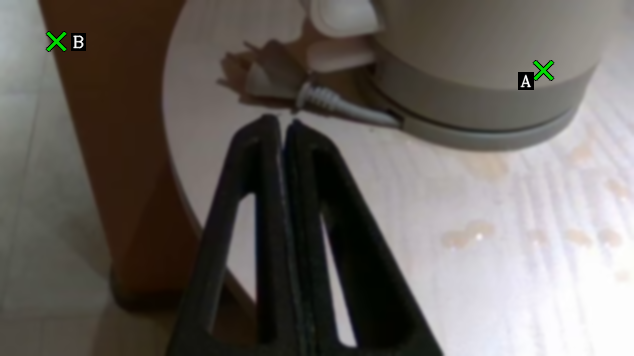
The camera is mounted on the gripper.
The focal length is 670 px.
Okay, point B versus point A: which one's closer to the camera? point A
